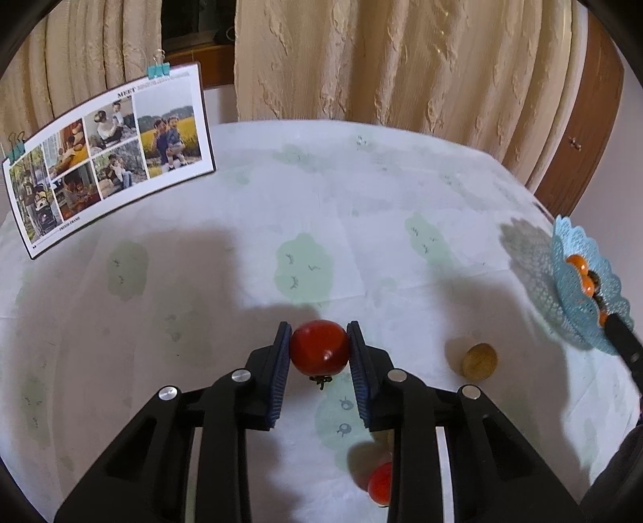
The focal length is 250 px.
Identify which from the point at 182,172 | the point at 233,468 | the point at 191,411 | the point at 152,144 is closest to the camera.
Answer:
the point at 233,468

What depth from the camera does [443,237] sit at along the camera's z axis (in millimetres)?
226

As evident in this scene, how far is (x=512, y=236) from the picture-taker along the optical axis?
249 millimetres

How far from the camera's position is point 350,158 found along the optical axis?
30.9 cm

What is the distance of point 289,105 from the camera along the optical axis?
50.2 centimetres

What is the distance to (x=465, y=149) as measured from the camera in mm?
418

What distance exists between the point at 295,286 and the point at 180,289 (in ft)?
0.28

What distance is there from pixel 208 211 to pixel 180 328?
12.2 cm

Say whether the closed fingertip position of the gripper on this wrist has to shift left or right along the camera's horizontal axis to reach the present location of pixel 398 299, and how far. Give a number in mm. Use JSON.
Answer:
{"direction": "right", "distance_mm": 58}

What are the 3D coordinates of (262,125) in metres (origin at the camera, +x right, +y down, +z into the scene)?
(-0.084, -0.207, 0.317)

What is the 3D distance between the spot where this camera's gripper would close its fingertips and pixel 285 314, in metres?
0.04

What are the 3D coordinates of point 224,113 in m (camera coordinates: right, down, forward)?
(-0.251, -0.404, 0.530)

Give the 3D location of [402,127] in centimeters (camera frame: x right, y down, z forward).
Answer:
(23.8, -39.5, 59.9)

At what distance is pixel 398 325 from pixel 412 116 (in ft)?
2.09

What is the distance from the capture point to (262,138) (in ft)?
1.03

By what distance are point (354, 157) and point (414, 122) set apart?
1.358 ft

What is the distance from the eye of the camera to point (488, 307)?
175mm

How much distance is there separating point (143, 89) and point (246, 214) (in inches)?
7.78

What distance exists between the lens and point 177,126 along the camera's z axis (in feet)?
0.70

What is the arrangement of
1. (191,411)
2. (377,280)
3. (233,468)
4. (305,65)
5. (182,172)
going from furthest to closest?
1. (305,65)
2. (182,172)
3. (377,280)
4. (191,411)
5. (233,468)

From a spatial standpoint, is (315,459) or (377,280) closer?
(315,459)

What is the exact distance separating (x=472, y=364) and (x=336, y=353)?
100mm

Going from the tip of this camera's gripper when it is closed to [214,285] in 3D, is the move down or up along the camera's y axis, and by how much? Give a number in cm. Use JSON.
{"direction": "up", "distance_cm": 2.1}

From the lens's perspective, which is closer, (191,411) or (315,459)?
(191,411)

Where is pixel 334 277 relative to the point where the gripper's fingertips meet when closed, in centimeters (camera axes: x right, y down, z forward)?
(1.2, -2.6, 5.2)

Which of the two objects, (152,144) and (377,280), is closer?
(377,280)

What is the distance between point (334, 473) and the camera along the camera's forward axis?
97 mm
